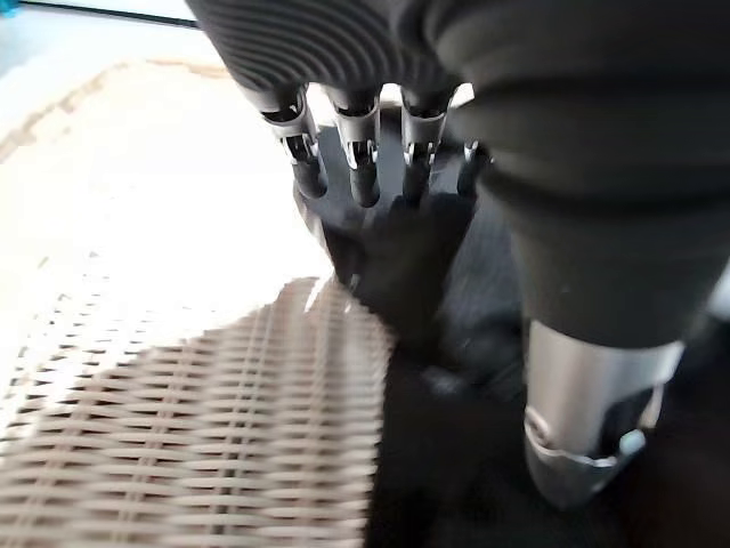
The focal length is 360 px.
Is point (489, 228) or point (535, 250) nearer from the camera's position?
point (535, 250)

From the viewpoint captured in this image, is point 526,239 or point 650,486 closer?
point 526,239

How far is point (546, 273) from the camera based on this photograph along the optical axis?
0.067 metres

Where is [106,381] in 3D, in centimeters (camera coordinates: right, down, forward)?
(-12.0, 3.9, 16.1)

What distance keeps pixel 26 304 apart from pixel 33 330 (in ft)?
0.048

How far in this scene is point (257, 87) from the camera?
0.306 feet

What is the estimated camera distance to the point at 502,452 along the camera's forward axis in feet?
0.463

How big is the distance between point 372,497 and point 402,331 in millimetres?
73

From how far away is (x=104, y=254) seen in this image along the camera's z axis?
0.189 metres

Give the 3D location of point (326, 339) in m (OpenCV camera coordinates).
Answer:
(-0.024, 0.024, 0.187)

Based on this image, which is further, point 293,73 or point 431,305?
point 431,305

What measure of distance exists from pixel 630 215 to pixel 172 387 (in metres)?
0.179

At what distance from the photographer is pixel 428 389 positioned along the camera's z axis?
6.46 inches

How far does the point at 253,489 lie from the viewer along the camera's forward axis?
147 millimetres

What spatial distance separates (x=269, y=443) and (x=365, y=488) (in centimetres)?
4.6

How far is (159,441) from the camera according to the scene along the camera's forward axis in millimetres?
152

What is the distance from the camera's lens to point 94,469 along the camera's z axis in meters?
0.142

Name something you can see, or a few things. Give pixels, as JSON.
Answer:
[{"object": "black cloth", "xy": [411, 268]}]
